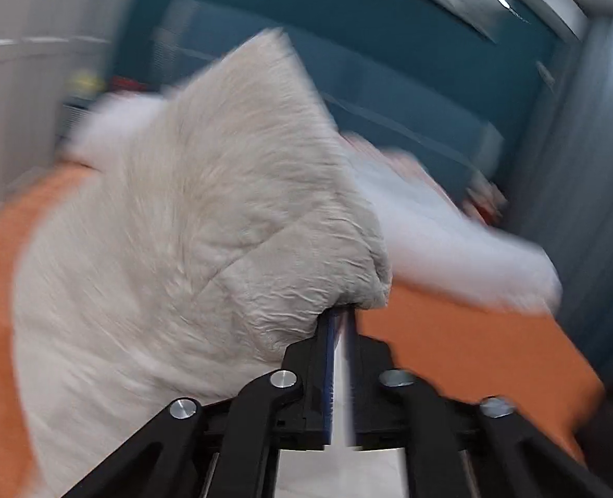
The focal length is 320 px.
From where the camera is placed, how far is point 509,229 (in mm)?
1898

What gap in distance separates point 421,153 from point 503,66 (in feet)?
2.694

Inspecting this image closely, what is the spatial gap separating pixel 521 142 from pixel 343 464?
2185mm

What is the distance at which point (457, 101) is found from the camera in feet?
5.250

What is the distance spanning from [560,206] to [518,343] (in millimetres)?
1281

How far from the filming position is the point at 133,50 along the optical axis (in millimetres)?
1357

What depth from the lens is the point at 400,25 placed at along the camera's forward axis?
139.0 centimetres

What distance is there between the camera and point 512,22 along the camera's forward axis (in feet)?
4.277

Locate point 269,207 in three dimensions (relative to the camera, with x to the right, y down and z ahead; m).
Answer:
(-0.015, -0.016, 0.124)

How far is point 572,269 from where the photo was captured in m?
1.364

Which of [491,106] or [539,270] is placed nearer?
[539,270]

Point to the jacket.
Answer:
(214, 219)

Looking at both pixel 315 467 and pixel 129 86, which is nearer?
pixel 315 467

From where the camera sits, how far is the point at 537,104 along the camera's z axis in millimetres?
1584

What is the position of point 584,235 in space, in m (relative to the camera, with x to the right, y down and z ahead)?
(1.517, -0.056, 1.296)

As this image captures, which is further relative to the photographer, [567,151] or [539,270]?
[567,151]

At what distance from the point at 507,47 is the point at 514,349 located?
178.1 cm

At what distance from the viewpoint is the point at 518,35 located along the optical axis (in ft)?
4.427
